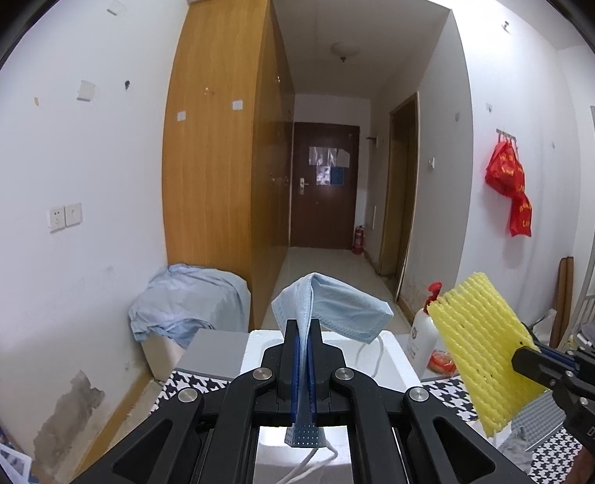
The picture puts the blue cloth-covered bin seen at (191, 304) at a depth of 106.2 cm.
The z-distance from the camera to the sleeve seen at (484, 351) is 10.9 cm.
Looking at the white foam box seen at (394, 357) and the wardrobe seen at (222, 148), the camera sits closer to the white foam box.
The depth of the light blue face mask seen at (339, 308) is 15.2 cm.
